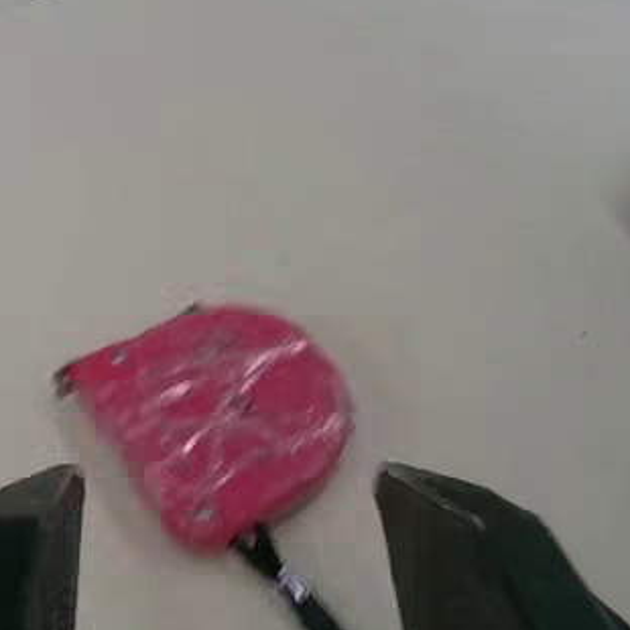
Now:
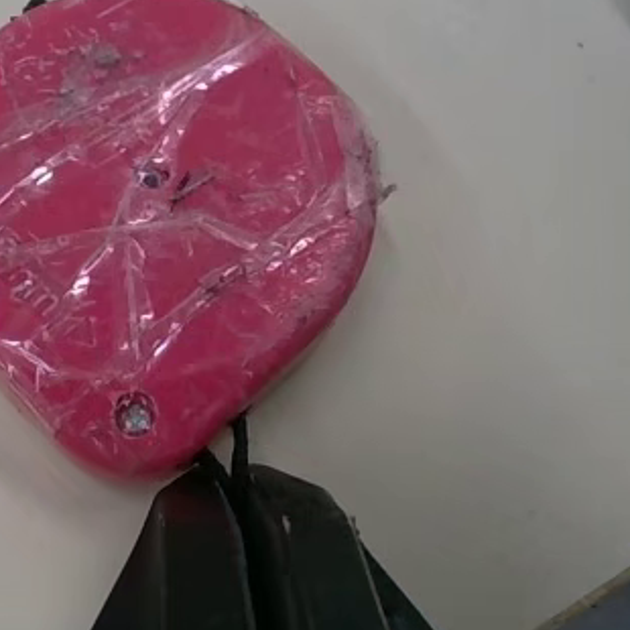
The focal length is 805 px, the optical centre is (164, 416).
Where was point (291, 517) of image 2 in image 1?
on the gripper
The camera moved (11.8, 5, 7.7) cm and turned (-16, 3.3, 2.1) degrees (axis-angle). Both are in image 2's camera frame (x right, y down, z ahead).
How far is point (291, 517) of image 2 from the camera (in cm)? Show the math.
In image 1: it moves with the camera, so can't triangulate
Depth by eye ≈ 8.0 cm
